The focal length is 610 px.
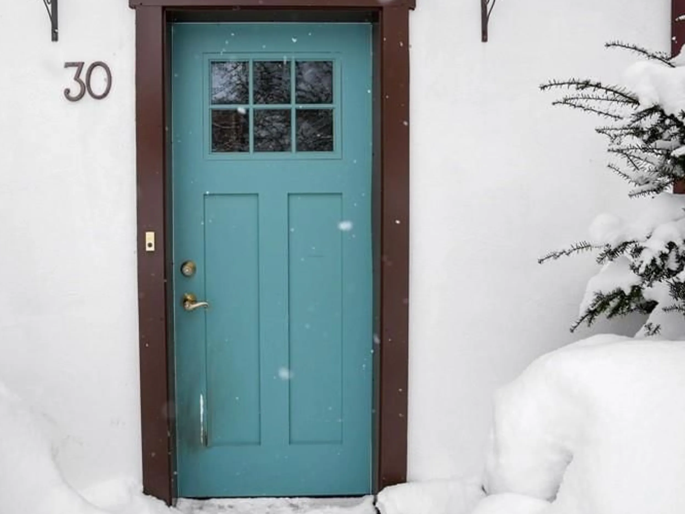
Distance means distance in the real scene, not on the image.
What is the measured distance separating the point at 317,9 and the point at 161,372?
192cm

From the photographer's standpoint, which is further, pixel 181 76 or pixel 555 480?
pixel 181 76

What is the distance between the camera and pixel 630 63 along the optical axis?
3117 mm

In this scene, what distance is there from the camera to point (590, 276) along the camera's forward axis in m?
3.17

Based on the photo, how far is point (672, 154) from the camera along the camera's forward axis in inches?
93.6

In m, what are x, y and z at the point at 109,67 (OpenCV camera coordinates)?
(-1.12, -0.91, 2.81)

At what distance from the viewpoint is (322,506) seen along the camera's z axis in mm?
3105

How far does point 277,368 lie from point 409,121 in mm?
1415

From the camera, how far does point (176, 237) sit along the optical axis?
3.06 metres

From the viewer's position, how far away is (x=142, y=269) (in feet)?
9.38

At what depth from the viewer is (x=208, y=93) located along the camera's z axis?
3.06 metres

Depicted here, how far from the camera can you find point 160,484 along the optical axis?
290cm

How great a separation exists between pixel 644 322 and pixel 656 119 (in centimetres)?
114

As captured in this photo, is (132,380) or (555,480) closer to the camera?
(555,480)

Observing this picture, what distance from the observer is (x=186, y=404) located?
3097mm

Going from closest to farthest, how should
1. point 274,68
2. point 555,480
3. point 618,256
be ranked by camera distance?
point 555,480
point 618,256
point 274,68

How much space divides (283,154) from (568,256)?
1508 millimetres

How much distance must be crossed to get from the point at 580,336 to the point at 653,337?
546mm

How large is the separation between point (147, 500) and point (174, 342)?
76 cm

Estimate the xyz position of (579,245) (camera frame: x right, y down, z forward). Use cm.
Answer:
(108, -5, 293)

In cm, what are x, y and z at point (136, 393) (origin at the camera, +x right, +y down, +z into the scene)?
(-101, 67, 290)

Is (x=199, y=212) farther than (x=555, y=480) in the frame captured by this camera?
Yes

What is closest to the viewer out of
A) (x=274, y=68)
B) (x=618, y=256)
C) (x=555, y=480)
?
(x=555, y=480)
